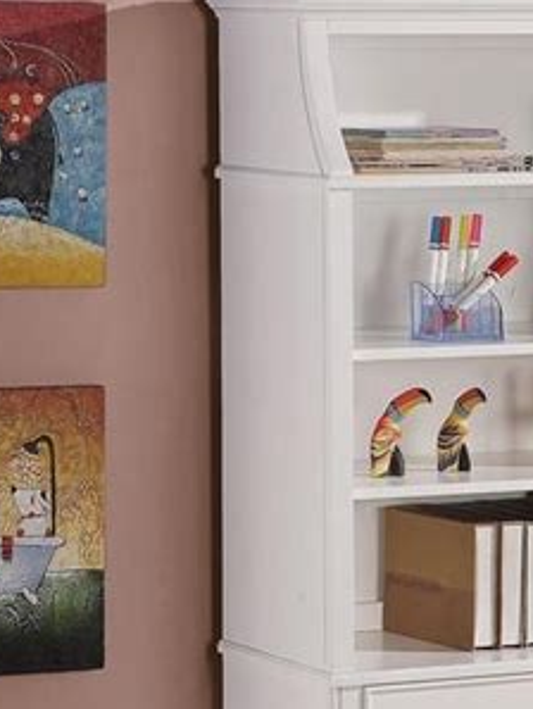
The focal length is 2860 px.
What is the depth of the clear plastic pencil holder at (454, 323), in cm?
448.8
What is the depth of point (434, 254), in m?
4.54
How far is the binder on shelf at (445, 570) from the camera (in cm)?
450.0
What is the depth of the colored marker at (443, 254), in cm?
453.7
